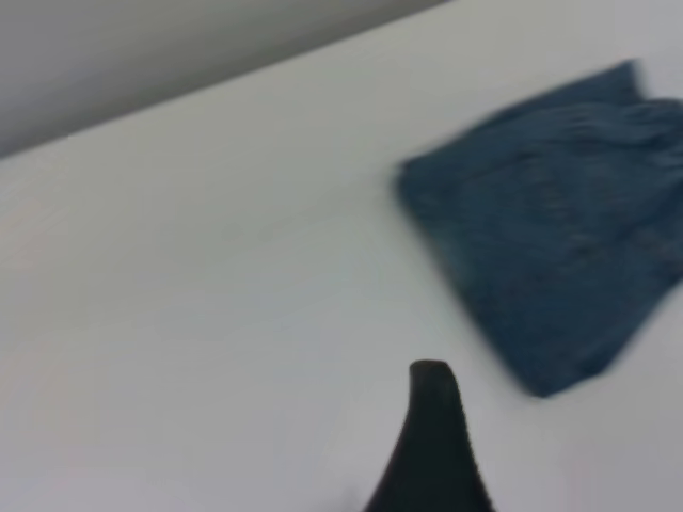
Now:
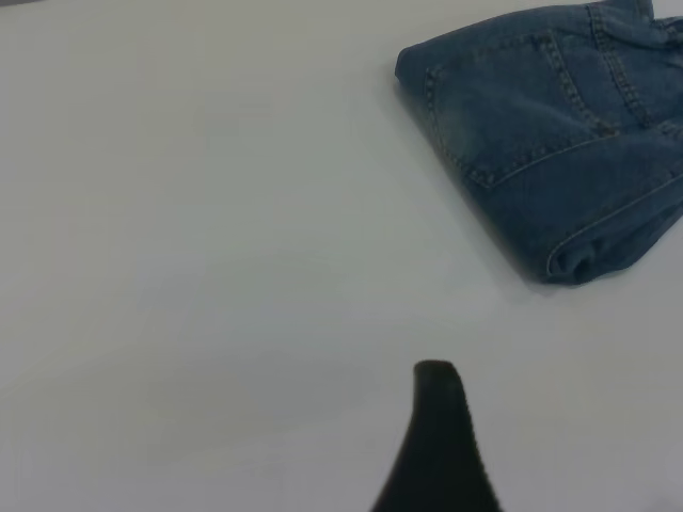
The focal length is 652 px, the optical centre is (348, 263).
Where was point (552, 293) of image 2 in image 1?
[547, 403]
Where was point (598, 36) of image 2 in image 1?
[580, 143]
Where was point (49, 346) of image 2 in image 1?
out of view
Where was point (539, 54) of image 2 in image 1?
[527, 170]
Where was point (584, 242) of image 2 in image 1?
[571, 368]
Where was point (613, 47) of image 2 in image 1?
[595, 152]
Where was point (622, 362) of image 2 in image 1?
[609, 465]
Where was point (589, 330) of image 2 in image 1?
[580, 437]
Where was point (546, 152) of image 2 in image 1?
[535, 276]
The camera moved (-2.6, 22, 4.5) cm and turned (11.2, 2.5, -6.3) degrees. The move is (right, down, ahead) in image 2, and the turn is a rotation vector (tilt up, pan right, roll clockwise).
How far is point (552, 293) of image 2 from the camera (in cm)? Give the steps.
Same point in image 1: (547, 403)
Lens distortion: small
Corrected for the turn = (547, 403) rotated by (-11.2, -2.5, 6.3) degrees = (504, 562)
Parallax in y = 562 - 293 = 269 px
Pixels from centre = 562 - 263 = 299 px
Depth = (focal length * move down - pixels from centre * move ahead) / parallax = (652 * 22 - 299 * 4.5) / 269 = (14344 - 1345.5) / 269 = 12998.5 / 269 = 48.3 cm
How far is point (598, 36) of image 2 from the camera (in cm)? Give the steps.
Same point in image 1: (580, 143)
Lens distortion: small
Corrected for the turn = (580, 143) rotated by (-11.2, -2.5, 6.3) degrees = (550, 296)
Parallax in y = 296 - 36 = 260 px
Pixels from centre = 296 - 263 = 33 px
Depth = (focal length * move down - pixels from centre * move ahead) / parallax = (652 * 22 - 33 * 4.5) / 260 = (14344 - 148.5) / 260 = 14195.5 / 260 = 54.6 cm
